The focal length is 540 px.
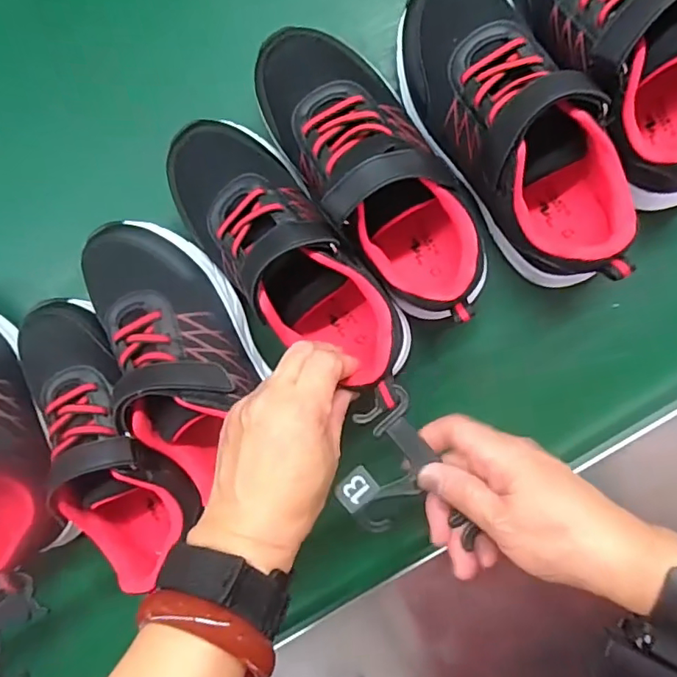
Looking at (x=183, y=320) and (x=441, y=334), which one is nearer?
(x=183, y=320)

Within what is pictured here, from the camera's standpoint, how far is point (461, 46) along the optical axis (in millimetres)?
323

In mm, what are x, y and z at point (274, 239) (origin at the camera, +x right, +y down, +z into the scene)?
(-37, -57, 308)

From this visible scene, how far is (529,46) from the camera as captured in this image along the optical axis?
311mm

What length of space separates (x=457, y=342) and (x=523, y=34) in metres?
0.20

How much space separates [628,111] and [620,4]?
0.06 metres

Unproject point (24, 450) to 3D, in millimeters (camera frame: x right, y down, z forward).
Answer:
(-228, 81, 388)

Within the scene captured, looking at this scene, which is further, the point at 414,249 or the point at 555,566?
the point at 414,249

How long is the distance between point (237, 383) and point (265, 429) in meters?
0.07

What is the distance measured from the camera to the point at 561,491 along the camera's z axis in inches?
10.73

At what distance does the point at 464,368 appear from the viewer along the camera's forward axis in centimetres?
38.5

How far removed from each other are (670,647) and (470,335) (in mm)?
207

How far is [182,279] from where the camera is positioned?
0.35 meters

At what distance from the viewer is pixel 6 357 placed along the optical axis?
395 mm

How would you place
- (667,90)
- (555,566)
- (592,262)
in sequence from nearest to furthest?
1. (555,566)
2. (592,262)
3. (667,90)

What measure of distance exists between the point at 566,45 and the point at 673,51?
58 mm

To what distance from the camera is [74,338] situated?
1.210ft

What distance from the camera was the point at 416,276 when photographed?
0.37 meters

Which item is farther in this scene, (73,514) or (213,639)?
(73,514)

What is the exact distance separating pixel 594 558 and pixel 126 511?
311 millimetres

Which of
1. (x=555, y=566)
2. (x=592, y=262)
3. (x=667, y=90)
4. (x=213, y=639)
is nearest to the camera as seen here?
(x=213, y=639)

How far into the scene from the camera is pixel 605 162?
0.31m

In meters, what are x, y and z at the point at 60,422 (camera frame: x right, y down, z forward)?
(-0.186, 0.056, 0.358)
